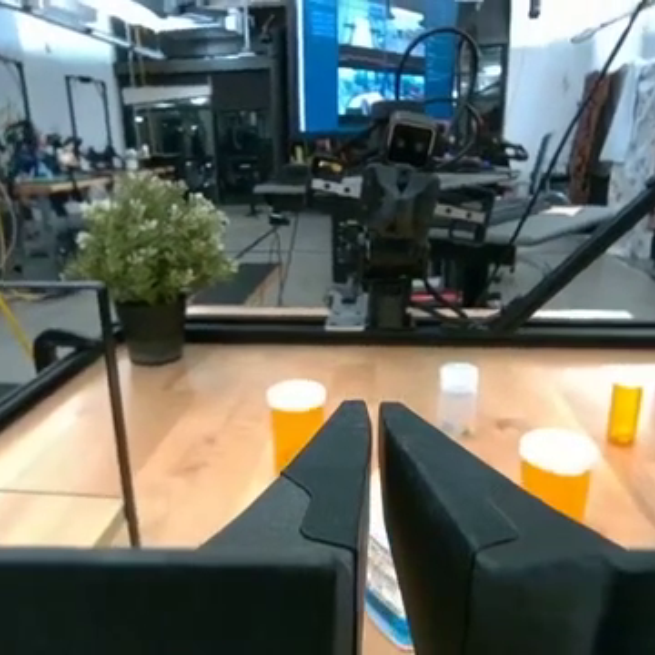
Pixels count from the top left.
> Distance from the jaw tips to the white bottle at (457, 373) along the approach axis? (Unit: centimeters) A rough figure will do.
37 centimeters.
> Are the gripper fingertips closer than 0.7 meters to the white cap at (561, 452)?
Yes.
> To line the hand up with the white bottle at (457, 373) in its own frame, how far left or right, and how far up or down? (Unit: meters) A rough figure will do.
0.11 meters to the right, 0.15 meters down.
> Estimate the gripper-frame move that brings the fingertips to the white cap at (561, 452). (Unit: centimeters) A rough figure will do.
14 centimeters to the right, 14 centimeters down, 22 centimeters forward.
